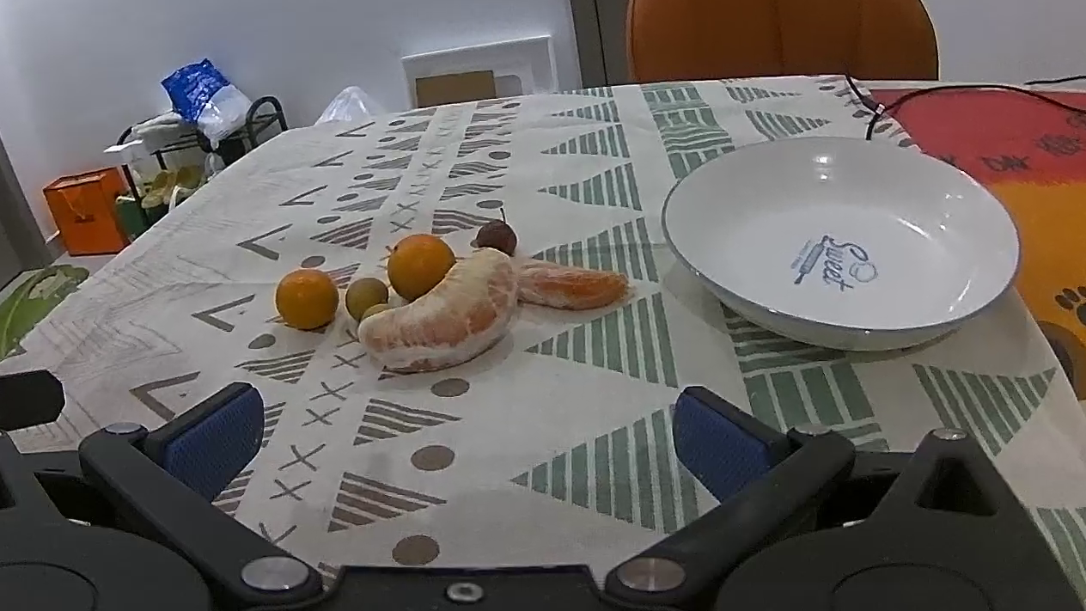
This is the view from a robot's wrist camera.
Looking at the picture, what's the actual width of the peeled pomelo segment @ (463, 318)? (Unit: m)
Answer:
about 0.040m
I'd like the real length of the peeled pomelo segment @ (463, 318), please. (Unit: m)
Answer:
about 0.082m
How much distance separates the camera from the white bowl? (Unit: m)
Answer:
about 0.332m
